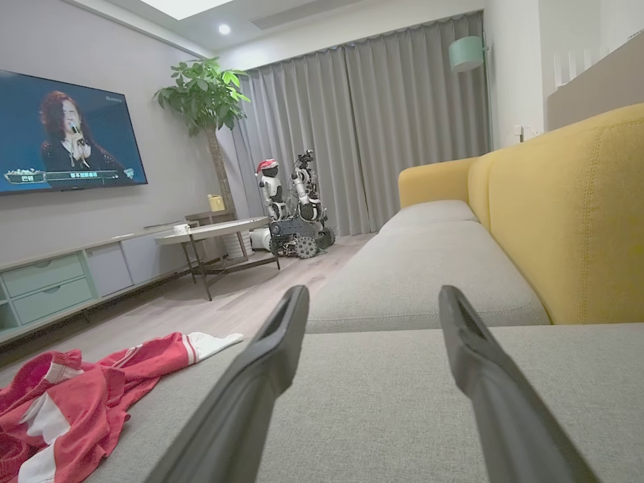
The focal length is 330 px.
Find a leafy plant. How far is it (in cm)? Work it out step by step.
Pixel: (203, 96)
Endpoints: (160, 103), (238, 90)
Span in pixels = √((238 - 160)² + (103 - 90)²) = 79 px
True span ≈ 73.3 cm
Distance from the camera = focal length · true span / span in pixels = 330 · 73.3 / 79 = 306.2 cm
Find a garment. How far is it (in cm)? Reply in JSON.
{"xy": [36, 437], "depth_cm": 34.6}
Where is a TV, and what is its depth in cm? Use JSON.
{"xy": [36, 133], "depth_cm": 195.3}
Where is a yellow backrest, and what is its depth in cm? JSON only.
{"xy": [629, 219], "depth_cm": 51.4}
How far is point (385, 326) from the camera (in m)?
0.70
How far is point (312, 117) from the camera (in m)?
3.80
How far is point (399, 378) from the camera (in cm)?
39.3
